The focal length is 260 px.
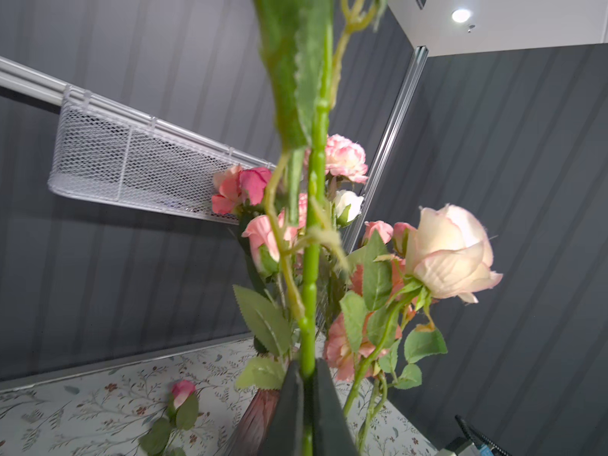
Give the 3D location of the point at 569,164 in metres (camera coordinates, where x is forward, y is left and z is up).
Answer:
(0.555, -0.581, 0.130)

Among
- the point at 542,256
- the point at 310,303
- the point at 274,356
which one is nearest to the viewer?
the point at 310,303

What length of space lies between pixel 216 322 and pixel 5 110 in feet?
1.82

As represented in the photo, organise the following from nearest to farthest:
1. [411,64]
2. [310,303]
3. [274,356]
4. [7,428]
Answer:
[310,303], [274,356], [7,428], [411,64]

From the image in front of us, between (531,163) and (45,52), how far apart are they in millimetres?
925

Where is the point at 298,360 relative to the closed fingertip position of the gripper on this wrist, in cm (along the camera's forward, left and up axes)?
(-0.5, 0.2, 0.8)

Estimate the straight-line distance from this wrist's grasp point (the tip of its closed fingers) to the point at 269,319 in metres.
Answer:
0.14

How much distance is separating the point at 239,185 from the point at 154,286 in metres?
0.35

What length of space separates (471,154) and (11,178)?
0.94 metres

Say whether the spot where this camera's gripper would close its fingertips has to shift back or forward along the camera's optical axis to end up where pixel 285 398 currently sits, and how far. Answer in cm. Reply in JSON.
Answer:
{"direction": "back", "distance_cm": 2.0}

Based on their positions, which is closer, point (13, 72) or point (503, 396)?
point (13, 72)

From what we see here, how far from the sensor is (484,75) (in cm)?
68.7

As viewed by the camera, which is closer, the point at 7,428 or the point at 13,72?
the point at 13,72

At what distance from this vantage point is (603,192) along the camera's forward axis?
51.5cm

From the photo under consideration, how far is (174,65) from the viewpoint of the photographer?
0.44 meters

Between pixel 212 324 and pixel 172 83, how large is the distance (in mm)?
546

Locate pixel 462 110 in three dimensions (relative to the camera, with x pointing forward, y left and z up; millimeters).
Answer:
(717, -447, 310)

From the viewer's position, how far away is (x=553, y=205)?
1.856ft

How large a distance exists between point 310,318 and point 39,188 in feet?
1.71

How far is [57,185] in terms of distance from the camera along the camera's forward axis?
1.026 feet

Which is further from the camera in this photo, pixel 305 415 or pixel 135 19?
pixel 135 19

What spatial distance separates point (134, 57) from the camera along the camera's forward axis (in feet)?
1.33

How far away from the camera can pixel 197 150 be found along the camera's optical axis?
0.47m

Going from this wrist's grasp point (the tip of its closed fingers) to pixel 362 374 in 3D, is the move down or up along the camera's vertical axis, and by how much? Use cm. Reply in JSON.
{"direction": "down", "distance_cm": 5.5}

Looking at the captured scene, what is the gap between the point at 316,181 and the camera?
72 millimetres

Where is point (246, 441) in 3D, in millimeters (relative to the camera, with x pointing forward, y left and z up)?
(379, 86, -297)

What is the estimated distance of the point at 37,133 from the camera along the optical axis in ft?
1.22
